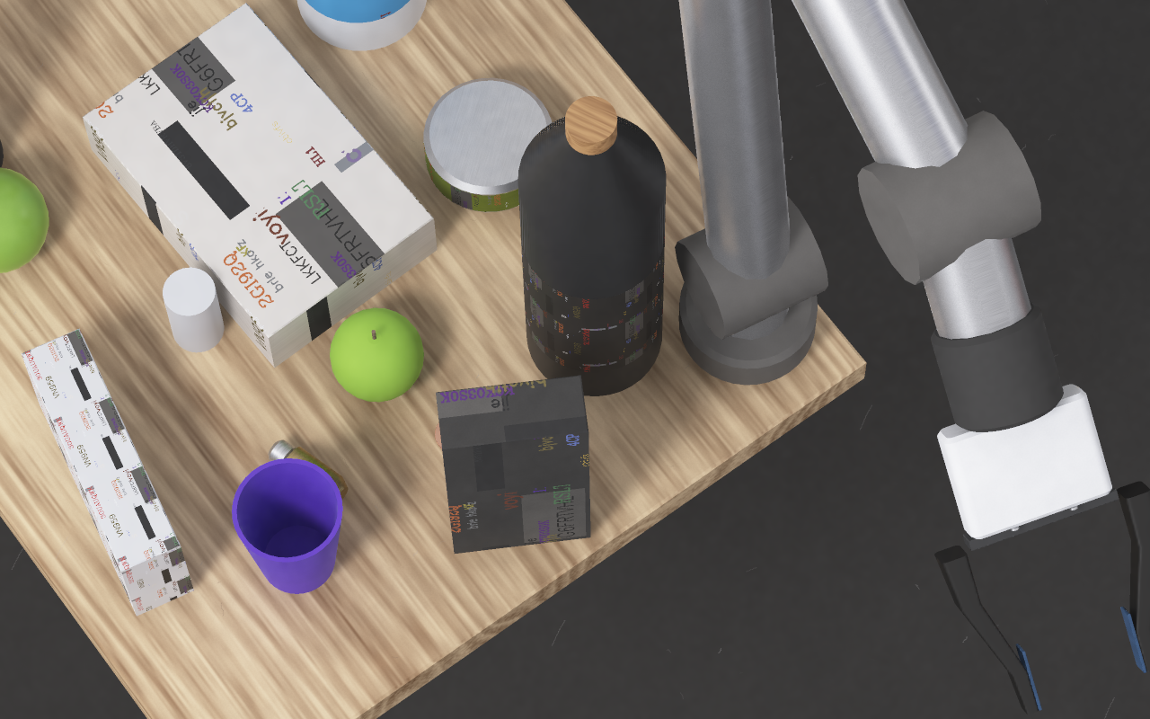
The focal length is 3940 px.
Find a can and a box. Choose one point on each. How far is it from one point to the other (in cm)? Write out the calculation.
Can: at (482, 142), depth ≈ 256.5 cm
Box: at (516, 463), depth ≈ 236.1 cm
Difference in the image plane ≈ 20.5 cm
Depth difference = 256.5 - 236.1 = 20.4 cm
Distance = sqrt(difference in the image plane^2 + depth difference^2) = sqrt(20.5^2 + 20.4^2) = 28.9 cm
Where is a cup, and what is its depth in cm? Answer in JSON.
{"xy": [289, 522], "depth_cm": 249.1}
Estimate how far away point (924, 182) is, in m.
2.043
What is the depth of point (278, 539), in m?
2.492
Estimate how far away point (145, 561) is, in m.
2.404
